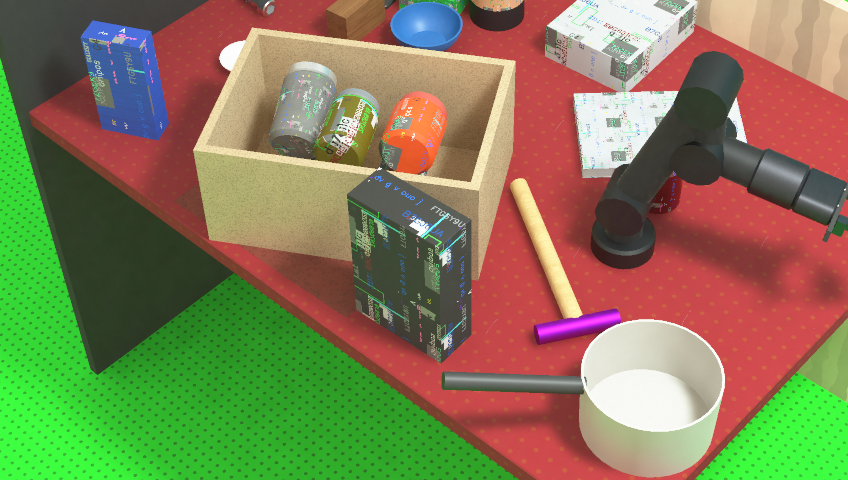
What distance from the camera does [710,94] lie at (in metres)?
1.77

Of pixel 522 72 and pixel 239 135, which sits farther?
pixel 522 72

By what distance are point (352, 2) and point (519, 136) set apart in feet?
1.17

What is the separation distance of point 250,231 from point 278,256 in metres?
0.05

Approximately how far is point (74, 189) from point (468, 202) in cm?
81.4

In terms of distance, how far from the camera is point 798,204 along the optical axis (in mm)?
1837

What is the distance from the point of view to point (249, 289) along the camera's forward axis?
2.87 meters

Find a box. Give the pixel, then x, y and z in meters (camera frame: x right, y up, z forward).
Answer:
[618,37], at (0.294, 0.307, 2.281)

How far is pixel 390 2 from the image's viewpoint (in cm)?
243.9

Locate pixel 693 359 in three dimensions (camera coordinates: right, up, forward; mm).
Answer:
(332, -147, 1858)

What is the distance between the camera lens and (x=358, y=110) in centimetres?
202.5

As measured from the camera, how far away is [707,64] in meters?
1.80

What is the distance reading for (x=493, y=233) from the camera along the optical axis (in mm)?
2087

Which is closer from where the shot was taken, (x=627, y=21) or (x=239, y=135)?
(x=239, y=135)

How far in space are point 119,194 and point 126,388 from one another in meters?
0.39

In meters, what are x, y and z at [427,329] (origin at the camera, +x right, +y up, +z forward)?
(0.004, -0.113, 1.901)

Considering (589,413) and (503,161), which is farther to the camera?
(503,161)

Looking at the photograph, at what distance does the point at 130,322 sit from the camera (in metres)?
2.73
